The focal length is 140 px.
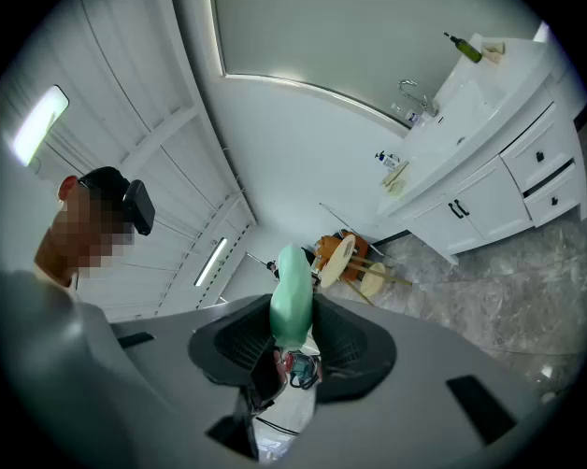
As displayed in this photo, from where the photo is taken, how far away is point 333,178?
1.34 meters

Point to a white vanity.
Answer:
(479, 152)

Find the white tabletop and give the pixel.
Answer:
(490, 87)

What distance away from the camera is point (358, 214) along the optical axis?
1625 millimetres

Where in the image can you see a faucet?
[423, 104]

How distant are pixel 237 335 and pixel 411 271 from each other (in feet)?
5.21

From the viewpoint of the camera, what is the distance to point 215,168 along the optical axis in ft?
6.54

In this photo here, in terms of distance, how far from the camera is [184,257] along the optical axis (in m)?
2.40

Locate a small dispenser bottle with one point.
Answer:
(389,160)

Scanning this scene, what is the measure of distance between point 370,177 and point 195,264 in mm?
3456

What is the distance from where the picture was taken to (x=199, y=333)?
0.05 metres

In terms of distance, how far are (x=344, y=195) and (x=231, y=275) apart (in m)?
4.34

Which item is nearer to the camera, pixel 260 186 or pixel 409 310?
pixel 409 310

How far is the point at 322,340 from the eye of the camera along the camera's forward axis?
87 mm

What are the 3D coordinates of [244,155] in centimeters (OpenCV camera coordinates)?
(-68.4, -109.3, 174.5)

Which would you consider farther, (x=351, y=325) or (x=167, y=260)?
(x=167, y=260)

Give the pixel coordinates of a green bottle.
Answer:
(464,48)

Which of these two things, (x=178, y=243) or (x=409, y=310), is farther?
(x=178, y=243)

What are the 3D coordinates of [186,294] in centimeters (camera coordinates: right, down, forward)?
(-272.2, 156.5, 297.6)

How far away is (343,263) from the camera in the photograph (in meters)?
1.09

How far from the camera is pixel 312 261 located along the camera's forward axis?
148.24 inches

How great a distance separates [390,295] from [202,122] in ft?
9.03

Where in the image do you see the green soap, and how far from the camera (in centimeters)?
(293, 296), 9.5 centimeters
